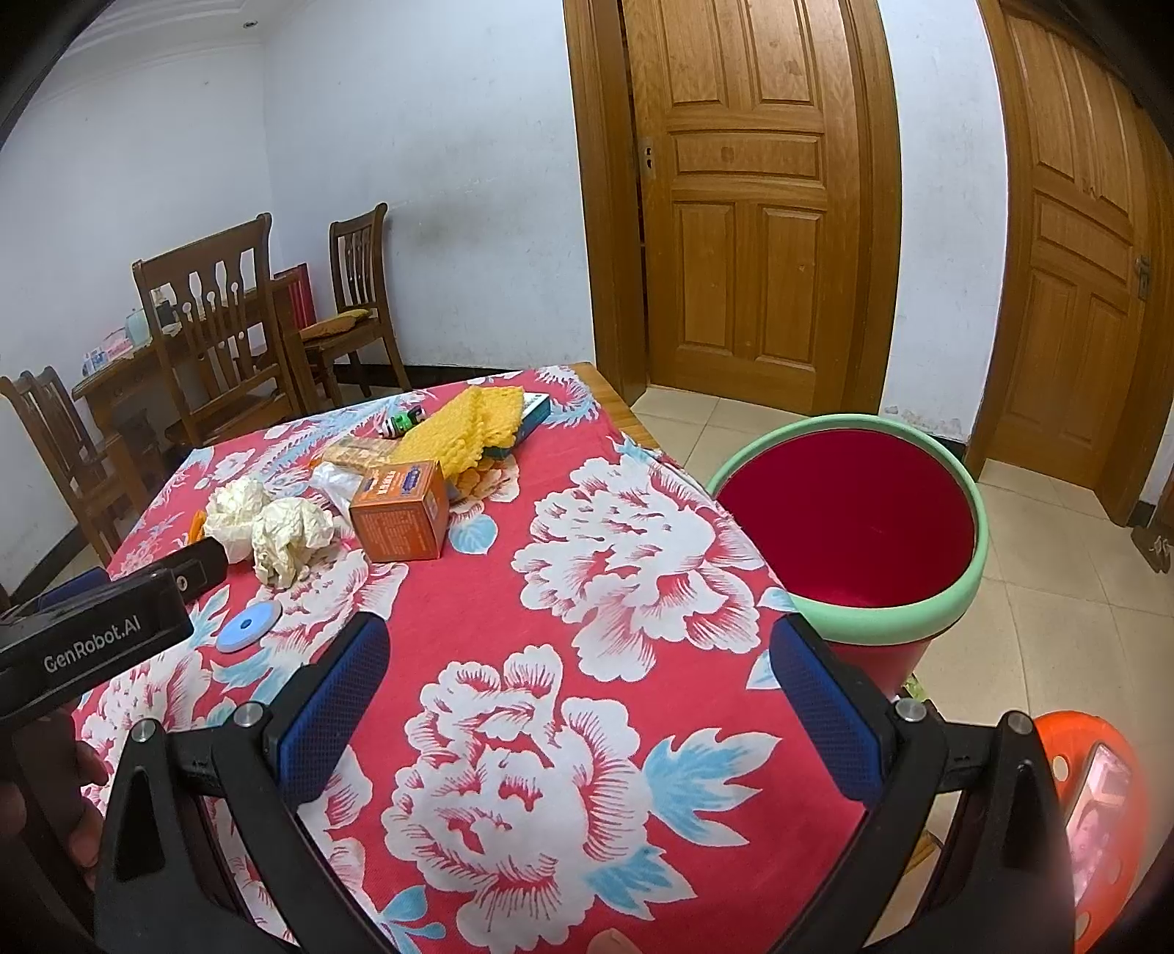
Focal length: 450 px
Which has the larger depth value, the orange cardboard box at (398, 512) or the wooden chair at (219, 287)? wooden chair
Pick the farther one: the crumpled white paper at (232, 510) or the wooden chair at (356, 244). wooden chair
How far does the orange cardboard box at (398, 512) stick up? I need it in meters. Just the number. 0.046
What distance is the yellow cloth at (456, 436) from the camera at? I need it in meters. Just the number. 0.290
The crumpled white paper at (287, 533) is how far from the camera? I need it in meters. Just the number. 0.239
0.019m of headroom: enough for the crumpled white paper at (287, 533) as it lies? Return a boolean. False
